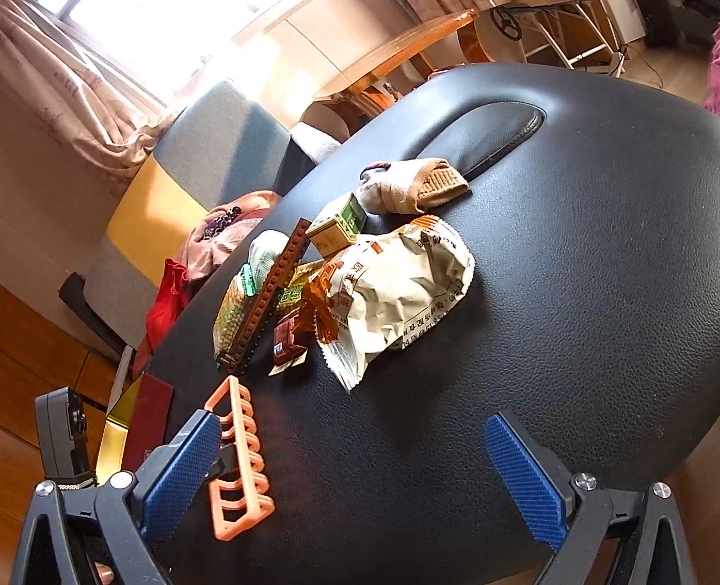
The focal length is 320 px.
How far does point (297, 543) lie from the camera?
15.1 centimetres

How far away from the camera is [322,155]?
609 mm

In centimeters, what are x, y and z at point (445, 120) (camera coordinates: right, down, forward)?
(10.5, -21.3, 33.9)

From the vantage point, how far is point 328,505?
0.157 m

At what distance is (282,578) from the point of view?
0.453 feet

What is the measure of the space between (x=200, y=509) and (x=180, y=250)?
958mm

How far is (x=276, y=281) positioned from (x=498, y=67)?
43.5cm

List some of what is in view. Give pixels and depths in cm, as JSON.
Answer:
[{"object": "sock", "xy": [411, 184], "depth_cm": 24.4}, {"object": "crumpled snack bag", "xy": [405, 287], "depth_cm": 16.2}]

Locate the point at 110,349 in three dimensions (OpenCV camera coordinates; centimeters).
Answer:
(-148.6, 30.7, 144.0)

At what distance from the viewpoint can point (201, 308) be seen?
0.516 m

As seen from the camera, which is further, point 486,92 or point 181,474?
point 486,92

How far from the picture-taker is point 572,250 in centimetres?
15.2

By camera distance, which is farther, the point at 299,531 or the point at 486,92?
the point at 486,92

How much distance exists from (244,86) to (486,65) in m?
1.062

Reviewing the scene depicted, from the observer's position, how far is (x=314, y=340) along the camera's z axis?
25.5cm

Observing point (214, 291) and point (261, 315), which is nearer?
point (261, 315)

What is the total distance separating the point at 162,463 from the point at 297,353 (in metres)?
0.170

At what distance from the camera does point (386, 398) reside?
180 millimetres
